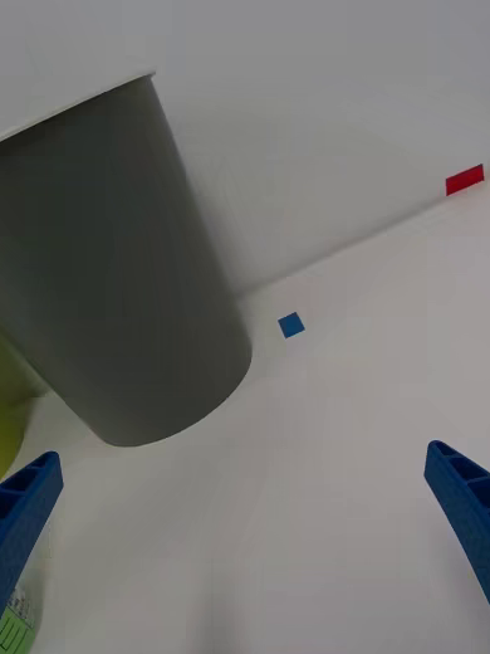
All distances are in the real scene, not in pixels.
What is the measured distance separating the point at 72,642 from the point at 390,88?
51.0 cm

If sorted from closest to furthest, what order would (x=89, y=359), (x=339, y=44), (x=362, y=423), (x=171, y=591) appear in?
(x=171, y=591) → (x=362, y=423) → (x=89, y=359) → (x=339, y=44)

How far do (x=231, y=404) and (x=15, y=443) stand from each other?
0.221m

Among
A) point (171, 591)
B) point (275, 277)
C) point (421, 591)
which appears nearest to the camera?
point (421, 591)

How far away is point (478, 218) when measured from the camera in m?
0.466

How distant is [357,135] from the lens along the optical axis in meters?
0.490

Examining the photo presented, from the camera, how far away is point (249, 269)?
1.738ft

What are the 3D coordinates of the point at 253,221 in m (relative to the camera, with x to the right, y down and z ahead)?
(0.008, -0.109, 0.508)

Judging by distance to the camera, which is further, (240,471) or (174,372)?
(174,372)

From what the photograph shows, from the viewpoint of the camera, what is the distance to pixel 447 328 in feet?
1.134

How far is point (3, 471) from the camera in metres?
0.428

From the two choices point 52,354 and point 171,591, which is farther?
point 52,354

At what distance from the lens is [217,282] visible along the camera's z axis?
14.92 inches

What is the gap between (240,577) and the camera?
249mm

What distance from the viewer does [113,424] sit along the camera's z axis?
0.372 meters

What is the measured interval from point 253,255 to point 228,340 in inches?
6.50

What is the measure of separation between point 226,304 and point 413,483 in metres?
0.196

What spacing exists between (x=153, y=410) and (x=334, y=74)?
1.152 ft

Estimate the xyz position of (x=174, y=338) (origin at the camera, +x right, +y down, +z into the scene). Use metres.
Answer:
(-0.049, 0.008, 0.345)

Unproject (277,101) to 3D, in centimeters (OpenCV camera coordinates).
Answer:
(3.0, -21.4, 46.2)

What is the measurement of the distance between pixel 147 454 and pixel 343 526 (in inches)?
6.71

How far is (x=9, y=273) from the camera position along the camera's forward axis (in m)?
0.294

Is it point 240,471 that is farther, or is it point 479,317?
point 479,317
